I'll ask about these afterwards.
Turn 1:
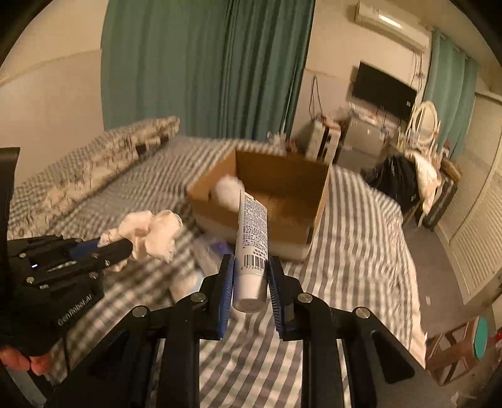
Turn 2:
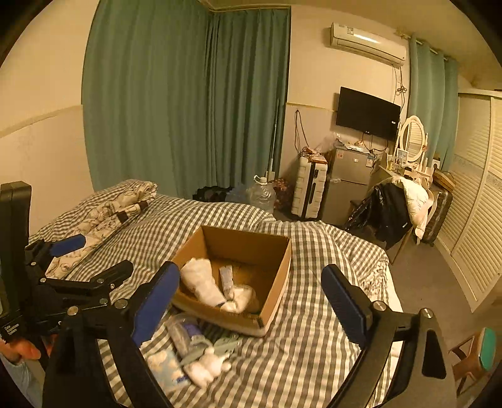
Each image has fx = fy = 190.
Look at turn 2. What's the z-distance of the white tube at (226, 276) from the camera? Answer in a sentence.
The scene depth at the white tube at (226, 276) is 38.4 cm.
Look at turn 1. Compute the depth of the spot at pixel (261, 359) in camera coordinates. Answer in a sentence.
The camera is separated from the spot at pixel (261, 359) by 15.6 cm.
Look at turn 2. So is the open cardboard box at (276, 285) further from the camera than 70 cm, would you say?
No
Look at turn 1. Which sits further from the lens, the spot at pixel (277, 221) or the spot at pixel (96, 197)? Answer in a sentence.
Between the spot at pixel (96, 197) and the spot at pixel (277, 221), the object deeper in the scene is the spot at pixel (96, 197).
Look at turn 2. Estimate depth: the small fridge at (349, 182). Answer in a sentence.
The small fridge at (349, 182) has a depth from the camera of 167.6 cm.
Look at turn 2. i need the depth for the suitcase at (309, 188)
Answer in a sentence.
The suitcase at (309, 188) has a depth from the camera of 175.3 cm.
